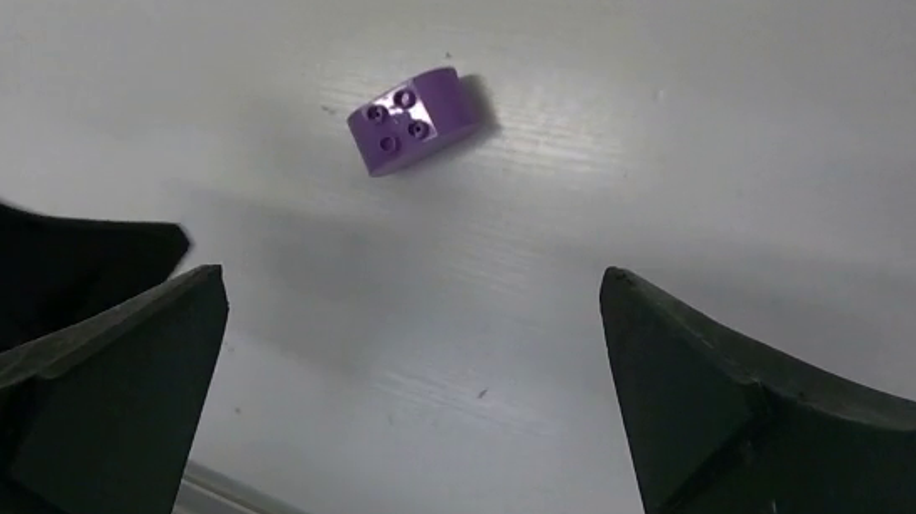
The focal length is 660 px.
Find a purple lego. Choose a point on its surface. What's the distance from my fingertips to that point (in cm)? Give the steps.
Where the fingertips would meet: pixel (410, 284), depth ≈ 14.9 cm
Purple lego: pixel (427, 113), depth ≈ 30.8 cm
Forward = object depth − fingertip depth = 30.8 − 14.9 = 15.9 cm
Right of the fingertips ≈ 0.2 cm
Down from the fingertips ≈ -6.0 cm
Distance = √(forward² + right² + down²) = √(15.9² + 0.2² + (-6.0)²) = 17.0 cm
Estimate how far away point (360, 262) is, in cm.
36.8
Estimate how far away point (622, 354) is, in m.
0.134
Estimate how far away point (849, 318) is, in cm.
28.4
